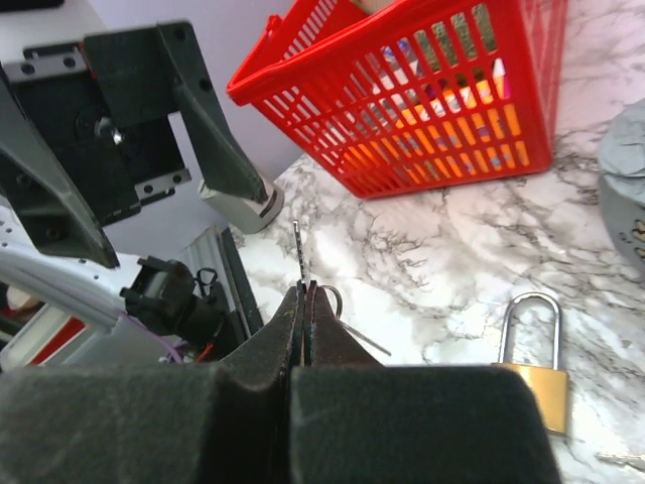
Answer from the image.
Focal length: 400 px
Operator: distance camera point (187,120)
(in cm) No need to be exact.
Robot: I'd estimate 24 centimeters.
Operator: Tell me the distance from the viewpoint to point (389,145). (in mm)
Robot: It's roughly 455 millimeters from the lens.
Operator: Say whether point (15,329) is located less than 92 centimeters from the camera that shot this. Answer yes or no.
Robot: no
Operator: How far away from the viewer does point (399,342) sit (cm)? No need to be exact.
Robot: 41 centimeters or so.
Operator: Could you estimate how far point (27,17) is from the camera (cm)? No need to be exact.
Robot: About 21 centimeters.
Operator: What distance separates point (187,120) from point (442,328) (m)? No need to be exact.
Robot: Around 0.29 meters, point to point.
